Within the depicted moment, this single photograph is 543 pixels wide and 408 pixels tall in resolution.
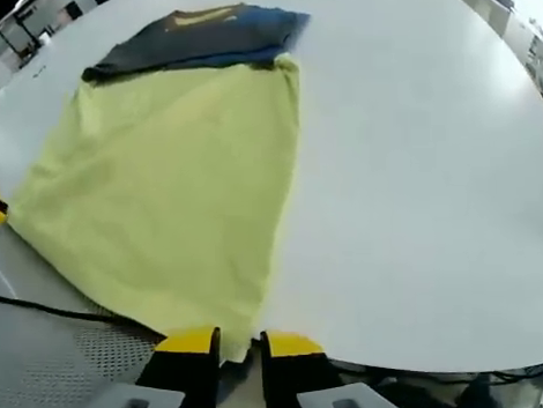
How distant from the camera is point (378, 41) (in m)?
0.23

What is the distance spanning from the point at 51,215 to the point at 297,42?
0.33 m

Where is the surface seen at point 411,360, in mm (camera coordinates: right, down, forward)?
(87, 88, 105)

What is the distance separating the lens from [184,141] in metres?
0.18

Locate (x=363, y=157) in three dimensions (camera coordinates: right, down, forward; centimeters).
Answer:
(6.5, -3.3, 16.3)

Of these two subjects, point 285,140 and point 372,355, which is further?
point 285,140

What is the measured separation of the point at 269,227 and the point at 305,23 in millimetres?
276

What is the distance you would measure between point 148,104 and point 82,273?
0.17 m

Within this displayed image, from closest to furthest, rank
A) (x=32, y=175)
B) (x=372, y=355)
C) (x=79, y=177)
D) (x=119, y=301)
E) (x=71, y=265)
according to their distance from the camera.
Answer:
(x=372, y=355), (x=119, y=301), (x=71, y=265), (x=79, y=177), (x=32, y=175)

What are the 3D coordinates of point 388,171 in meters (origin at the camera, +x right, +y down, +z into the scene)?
(0.082, -0.023, 0.156)

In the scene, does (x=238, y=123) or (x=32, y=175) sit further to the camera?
(x=32, y=175)

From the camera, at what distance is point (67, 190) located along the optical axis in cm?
18.4

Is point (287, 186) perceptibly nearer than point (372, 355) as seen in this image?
No

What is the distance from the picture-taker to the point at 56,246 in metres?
0.16

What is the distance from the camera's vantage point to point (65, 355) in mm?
119

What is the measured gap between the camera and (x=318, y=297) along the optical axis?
0.13 metres

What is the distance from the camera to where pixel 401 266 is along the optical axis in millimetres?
130

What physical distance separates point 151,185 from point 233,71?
135 mm

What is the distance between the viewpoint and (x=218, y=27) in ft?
0.88

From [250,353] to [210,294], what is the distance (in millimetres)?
44

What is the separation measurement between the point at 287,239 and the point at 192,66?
0.701ft

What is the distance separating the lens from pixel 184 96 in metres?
0.20

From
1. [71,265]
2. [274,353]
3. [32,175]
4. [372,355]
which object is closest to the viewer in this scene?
[274,353]
